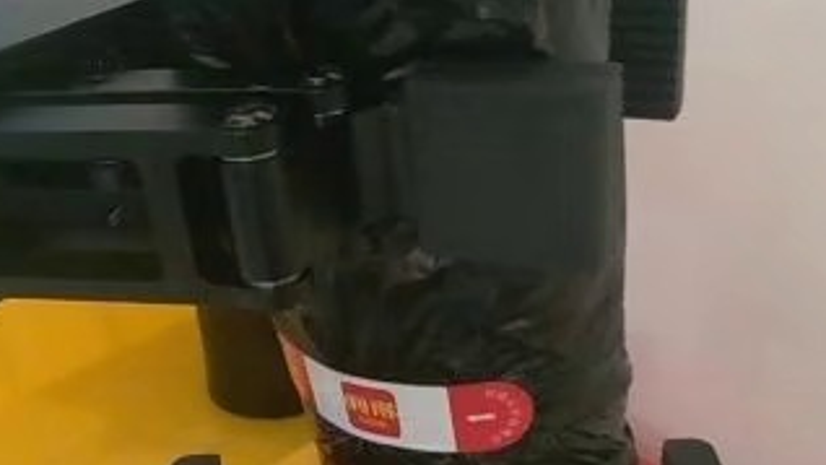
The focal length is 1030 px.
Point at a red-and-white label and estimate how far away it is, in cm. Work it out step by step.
Location: (406, 416)
Endpoints: (303, 390), (529, 427)
Size in pixels = √((529 − 303)² + (427 − 390)²) = 229 px
True size ≈ 2.9 cm
Depth = focal length × true size ÷ size in pixels = 1030 × 2.9 ÷ 229 = 13.0 cm
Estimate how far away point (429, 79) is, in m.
0.091
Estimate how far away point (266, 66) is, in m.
0.098
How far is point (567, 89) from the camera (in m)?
0.087
